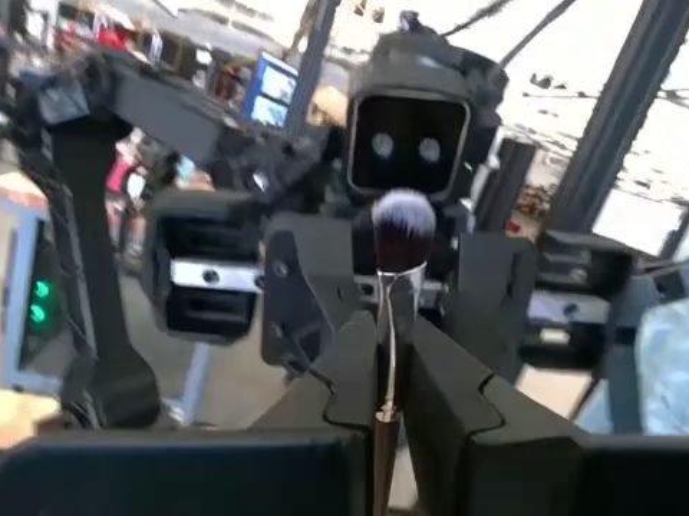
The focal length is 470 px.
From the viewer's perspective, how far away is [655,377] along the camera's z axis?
6.098 ft

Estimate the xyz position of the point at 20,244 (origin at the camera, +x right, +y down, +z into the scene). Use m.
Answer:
(-0.936, -0.040, 1.327)

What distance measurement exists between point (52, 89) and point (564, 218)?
438 mm

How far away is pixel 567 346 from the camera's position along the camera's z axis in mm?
202

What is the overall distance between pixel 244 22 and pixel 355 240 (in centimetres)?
495.5

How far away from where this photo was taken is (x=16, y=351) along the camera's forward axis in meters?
1.42

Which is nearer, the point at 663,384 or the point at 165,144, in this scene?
the point at 165,144

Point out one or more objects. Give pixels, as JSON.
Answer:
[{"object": "thin brown-handled paintbrush", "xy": [385, 364]}]

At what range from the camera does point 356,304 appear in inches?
6.01

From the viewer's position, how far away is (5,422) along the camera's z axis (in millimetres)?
528

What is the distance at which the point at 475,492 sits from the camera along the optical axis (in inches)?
2.20

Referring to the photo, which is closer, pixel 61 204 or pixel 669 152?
pixel 61 204

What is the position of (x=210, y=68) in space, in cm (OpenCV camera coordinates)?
(-133.5, -189.1, 460.9)

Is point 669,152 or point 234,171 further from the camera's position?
point 669,152

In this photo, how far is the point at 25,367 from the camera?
1.45 metres

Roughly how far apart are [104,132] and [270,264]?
32.8 cm

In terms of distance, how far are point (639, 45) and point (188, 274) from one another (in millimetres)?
393

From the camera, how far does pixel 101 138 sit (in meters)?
0.41
